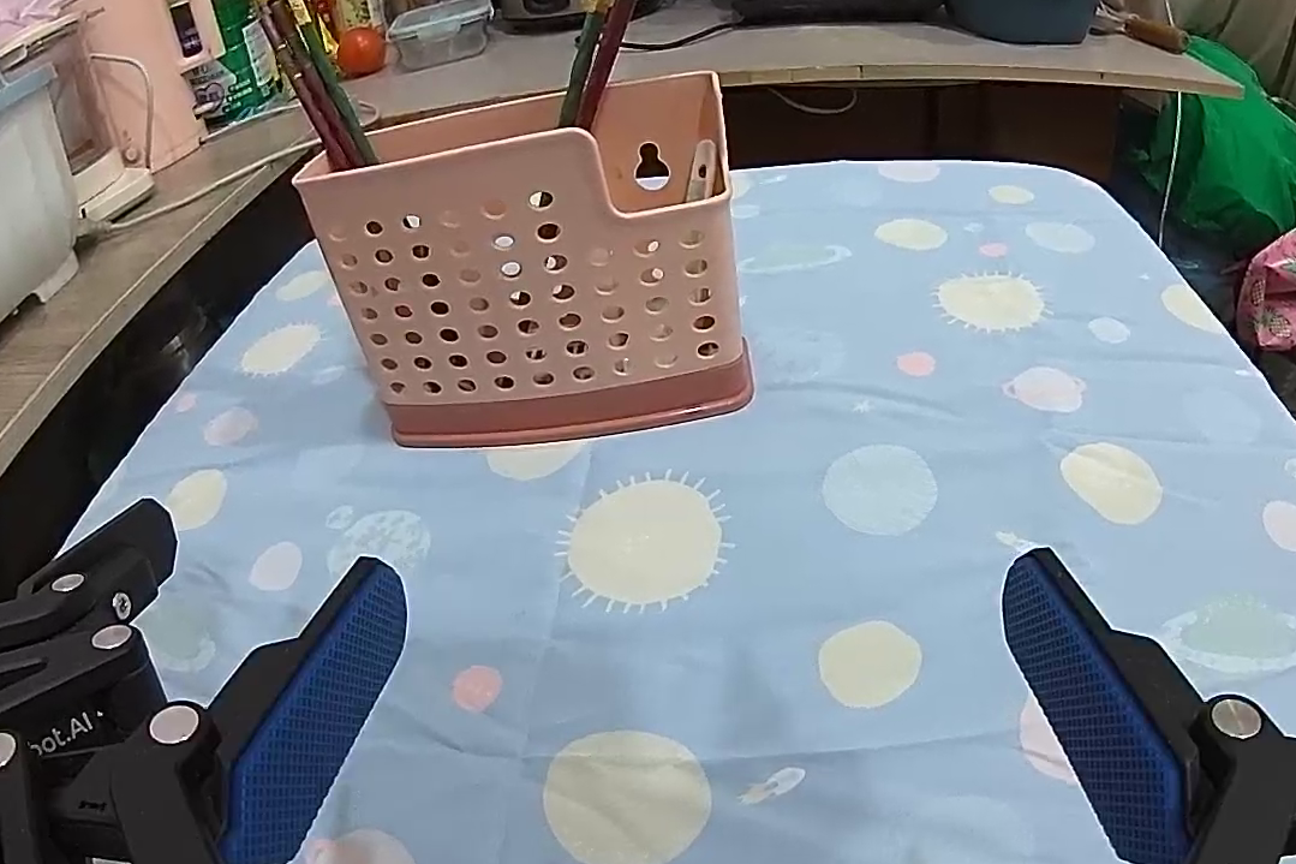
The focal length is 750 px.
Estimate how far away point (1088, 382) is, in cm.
33.6
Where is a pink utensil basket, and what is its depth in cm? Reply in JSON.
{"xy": [524, 291], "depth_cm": 30.7}
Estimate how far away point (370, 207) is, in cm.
28.2
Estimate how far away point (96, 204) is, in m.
0.53
